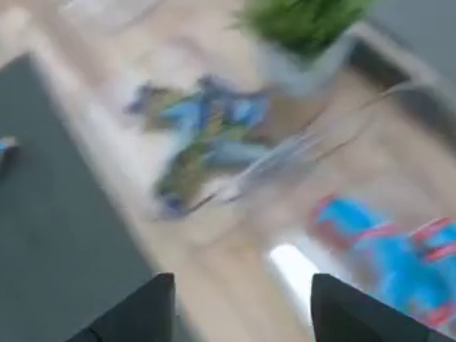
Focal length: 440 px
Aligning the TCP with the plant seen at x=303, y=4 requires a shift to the right.
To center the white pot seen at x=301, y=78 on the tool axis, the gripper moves 7.6 cm right and 3.5 cm up.
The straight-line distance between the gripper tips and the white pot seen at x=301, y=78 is 32.2 cm.
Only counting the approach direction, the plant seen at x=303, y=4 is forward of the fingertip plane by 26.3 cm.
